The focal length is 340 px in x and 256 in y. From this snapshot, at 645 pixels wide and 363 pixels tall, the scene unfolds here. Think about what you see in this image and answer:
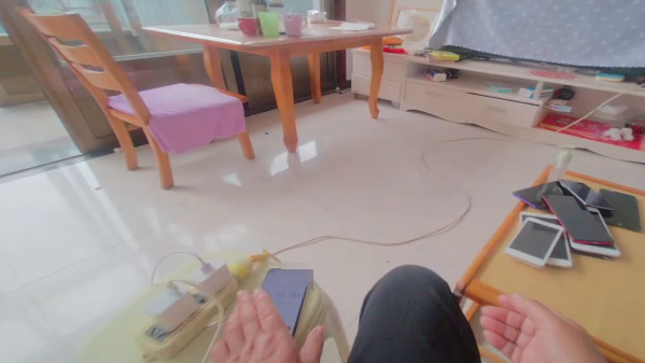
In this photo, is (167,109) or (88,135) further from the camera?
(88,135)

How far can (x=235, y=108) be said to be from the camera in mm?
1553

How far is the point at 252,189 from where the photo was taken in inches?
68.05

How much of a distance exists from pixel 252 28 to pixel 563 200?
1.448 m

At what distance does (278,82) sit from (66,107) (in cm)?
115.7

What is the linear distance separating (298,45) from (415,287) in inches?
55.08

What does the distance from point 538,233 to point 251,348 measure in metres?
0.498

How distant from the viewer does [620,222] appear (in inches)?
24.24

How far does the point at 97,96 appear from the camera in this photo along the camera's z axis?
1669mm

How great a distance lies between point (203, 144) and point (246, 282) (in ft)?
4.063

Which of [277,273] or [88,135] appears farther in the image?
[88,135]

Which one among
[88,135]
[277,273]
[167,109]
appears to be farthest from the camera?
[88,135]

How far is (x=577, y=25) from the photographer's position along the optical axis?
151.9 cm

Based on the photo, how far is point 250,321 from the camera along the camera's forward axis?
0.504m

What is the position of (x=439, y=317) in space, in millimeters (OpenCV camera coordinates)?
(165, 244, 502)

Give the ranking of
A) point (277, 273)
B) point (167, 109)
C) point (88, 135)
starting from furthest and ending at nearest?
1. point (88, 135)
2. point (167, 109)
3. point (277, 273)

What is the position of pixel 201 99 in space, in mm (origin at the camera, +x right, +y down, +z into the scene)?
(-536, -507, 1615)

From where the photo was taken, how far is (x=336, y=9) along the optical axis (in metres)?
2.433

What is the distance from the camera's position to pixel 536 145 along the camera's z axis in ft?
5.765

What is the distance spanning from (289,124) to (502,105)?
1.322 metres

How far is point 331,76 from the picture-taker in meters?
2.899

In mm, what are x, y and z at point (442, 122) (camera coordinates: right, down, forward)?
(819, -546, 2204)
